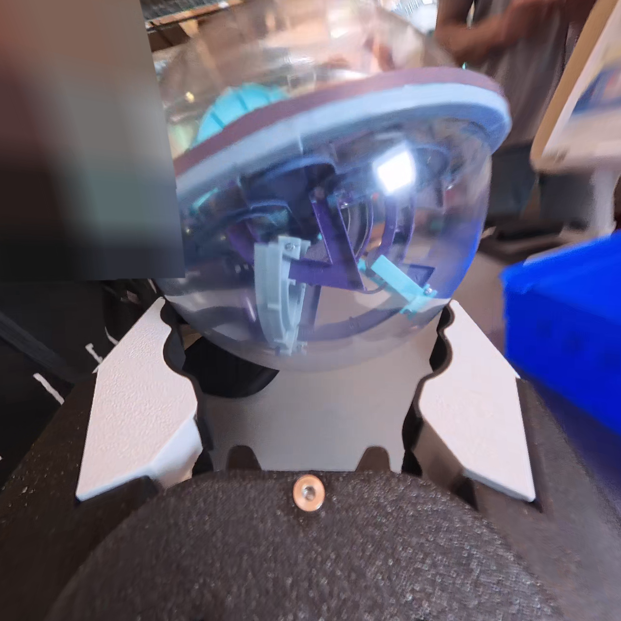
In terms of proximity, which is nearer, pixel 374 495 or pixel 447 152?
pixel 374 495

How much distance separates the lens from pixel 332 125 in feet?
0.20

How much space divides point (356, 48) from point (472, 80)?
30 mm

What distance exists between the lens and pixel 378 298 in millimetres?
97

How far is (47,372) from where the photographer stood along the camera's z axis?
21.5cm

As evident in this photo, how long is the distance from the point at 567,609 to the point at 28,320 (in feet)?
1.07

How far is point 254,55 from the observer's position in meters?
0.07

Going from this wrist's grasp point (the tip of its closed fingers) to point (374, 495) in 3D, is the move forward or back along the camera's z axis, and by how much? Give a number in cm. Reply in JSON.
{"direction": "back", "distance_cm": 10.3}

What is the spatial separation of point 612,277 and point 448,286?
0.32 m

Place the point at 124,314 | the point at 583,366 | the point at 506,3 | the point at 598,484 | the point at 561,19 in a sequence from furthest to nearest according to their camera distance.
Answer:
the point at 506,3 → the point at 561,19 → the point at 124,314 → the point at 583,366 → the point at 598,484

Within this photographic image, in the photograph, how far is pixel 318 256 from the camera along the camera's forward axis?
8.4 centimetres

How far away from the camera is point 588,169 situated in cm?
34.8

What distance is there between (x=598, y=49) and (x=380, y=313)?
0.55 metres

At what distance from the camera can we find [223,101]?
0.07m

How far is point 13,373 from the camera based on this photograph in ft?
0.64

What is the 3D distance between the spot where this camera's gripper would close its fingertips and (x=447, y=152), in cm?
9.2

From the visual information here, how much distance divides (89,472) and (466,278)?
520 mm

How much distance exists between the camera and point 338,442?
0.25 m

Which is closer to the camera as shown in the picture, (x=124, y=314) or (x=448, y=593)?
(x=448, y=593)

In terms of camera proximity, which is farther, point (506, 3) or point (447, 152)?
point (506, 3)

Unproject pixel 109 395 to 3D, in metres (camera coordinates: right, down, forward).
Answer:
(-0.056, 0.024, 0.073)

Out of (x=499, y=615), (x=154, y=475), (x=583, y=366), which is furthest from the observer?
(x=583, y=366)

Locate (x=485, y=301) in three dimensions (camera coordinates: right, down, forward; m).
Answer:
(0.259, -0.013, 0.386)

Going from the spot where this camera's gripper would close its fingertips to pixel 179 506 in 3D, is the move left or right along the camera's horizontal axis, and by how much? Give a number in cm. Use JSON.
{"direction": "left", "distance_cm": 2.4}

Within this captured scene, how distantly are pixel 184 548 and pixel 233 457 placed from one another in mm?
17

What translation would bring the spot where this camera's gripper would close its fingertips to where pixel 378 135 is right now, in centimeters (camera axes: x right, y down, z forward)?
(1.8, -3.1, -8.5)

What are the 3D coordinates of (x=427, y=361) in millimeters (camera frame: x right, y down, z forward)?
(139, 61, 310)
